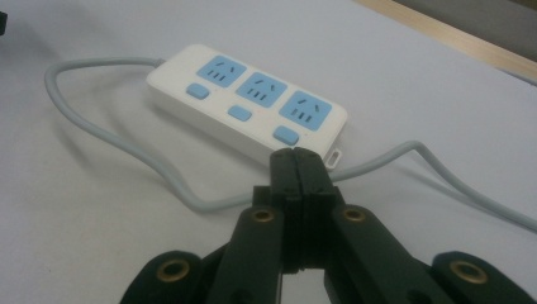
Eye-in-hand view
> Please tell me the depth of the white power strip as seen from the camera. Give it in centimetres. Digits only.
21.8
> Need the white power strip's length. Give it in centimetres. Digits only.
17.6
